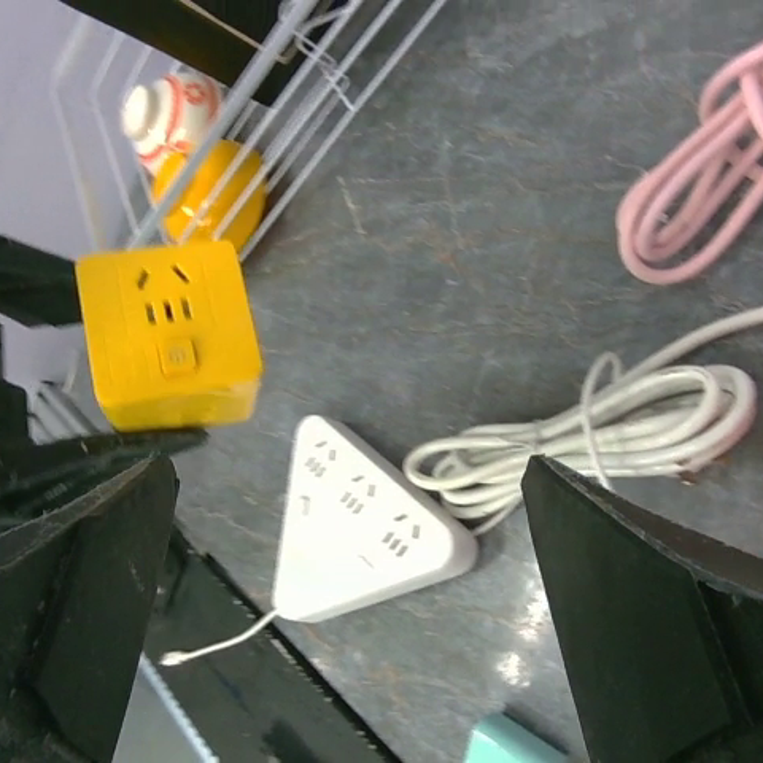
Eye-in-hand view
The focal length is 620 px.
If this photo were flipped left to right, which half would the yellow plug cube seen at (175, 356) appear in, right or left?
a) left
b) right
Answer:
b
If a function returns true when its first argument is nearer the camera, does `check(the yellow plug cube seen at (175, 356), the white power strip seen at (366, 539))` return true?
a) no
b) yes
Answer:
b
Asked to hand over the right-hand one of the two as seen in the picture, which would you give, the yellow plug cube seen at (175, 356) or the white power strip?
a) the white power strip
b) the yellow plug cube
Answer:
a
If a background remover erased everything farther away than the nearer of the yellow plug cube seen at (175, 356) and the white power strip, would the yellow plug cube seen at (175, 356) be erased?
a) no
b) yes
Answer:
a
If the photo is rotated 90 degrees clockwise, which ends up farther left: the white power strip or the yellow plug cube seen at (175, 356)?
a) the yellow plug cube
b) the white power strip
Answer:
b
